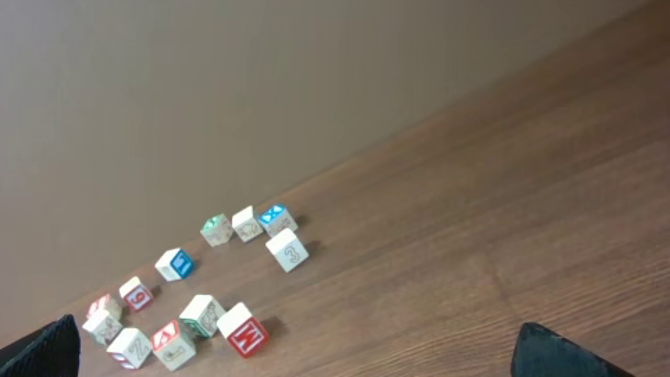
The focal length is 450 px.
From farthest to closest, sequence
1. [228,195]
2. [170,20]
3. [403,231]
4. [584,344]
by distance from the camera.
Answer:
[228,195], [170,20], [403,231], [584,344]

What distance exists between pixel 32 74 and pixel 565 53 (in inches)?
26.04

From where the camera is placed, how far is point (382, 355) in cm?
32.2

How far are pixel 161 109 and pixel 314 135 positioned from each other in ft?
0.680

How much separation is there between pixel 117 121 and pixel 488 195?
471 millimetres

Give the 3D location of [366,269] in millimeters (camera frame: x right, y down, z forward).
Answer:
(27, 71, 407)

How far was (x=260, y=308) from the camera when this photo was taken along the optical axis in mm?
436

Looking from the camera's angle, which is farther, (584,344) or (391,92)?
(391,92)

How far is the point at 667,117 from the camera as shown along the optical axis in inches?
14.85

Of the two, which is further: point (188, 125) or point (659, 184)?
point (188, 125)

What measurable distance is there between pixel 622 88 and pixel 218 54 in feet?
1.428

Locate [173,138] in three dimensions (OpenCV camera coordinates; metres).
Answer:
(-0.222, -0.068, 0.599)

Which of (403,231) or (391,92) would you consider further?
(391,92)

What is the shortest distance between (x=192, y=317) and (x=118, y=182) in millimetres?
289

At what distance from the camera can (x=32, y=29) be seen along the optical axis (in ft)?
1.715

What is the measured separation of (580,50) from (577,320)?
0.379m

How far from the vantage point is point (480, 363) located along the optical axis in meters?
0.284

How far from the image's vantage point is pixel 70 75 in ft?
1.808

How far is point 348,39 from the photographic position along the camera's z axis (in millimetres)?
558

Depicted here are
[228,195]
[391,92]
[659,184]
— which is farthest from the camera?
[228,195]

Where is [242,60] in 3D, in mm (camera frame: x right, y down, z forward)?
(-118, -162, 560)

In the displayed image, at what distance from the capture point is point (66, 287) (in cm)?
69.4

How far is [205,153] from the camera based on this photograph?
0.611 meters
